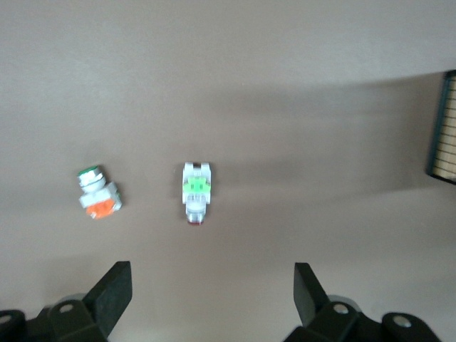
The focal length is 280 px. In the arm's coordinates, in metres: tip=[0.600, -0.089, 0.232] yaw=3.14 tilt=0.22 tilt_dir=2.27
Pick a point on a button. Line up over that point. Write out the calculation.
Button: at (197, 189)
Where the gripper would land: (199, 182)
Error right in the picture ≈ -0.004 m
Error up in the picture ≈ -0.008 m
Picture right, in the arm's axes = (cos(yaw), sin(yaw)) = (cos(3.14), sin(3.14)) = (-1.000, 0.002)
Picture up, in the arm's axes = (-sin(yaw), cos(yaw)) = (-0.002, -1.000)
Move = error right × picture right + error up × picture up = -0.004 × (-1.000, 0.002) + (-0.008) × (-0.002, -1.000) = (0.004, 0.008) m
Target = tip + move = (0.600, -0.089) + (0.004, 0.008) = (0.604, -0.081) m
Distance to move = √(0.004² + 0.008²) = 0.009 m
Already lined up (within 0.02 m)? 0.009 < 0.02, so yes
